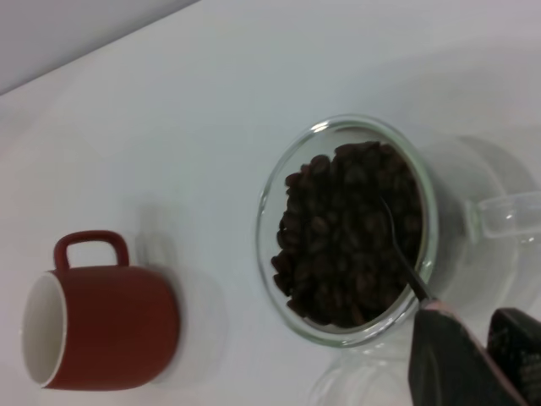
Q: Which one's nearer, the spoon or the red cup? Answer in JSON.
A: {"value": "spoon"}
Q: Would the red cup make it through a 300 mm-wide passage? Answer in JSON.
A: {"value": true}
